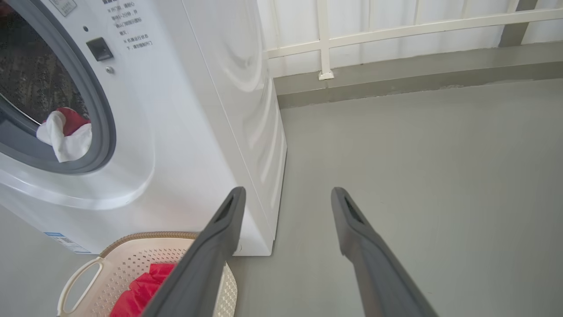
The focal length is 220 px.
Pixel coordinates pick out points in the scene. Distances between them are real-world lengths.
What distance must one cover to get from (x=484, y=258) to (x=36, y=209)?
3.180 ft

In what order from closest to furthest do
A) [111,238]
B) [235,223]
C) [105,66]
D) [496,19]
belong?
[235,223] < [105,66] < [111,238] < [496,19]

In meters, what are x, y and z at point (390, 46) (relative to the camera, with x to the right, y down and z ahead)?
(0.586, -0.690, 1.116)

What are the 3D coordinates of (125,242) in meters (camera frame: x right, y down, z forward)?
(-0.336, 0.143, 0.464)

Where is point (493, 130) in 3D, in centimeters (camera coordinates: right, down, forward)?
(71.6, -15.6, 69.2)

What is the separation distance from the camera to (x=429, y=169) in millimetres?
628

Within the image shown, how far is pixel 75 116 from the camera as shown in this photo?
44.8 centimetres

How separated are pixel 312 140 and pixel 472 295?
2.086 feet

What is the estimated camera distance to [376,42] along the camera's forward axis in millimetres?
1111

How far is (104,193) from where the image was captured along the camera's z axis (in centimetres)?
41.2

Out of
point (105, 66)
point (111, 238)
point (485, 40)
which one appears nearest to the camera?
point (105, 66)

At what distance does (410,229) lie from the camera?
1.657ft

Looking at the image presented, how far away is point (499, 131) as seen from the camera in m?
0.685

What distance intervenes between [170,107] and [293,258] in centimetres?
41.1

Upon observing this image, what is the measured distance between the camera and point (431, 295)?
1.310 feet

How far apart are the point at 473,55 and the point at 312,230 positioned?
4.013 ft

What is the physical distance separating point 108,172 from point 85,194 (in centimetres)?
10.9

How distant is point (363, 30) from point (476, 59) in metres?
0.551

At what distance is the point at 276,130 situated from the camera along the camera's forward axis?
0.644 meters

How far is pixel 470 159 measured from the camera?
0.623 m

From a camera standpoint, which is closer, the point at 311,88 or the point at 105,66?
the point at 105,66

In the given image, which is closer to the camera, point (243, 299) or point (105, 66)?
point (105, 66)

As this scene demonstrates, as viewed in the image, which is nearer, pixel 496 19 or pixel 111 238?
pixel 111 238
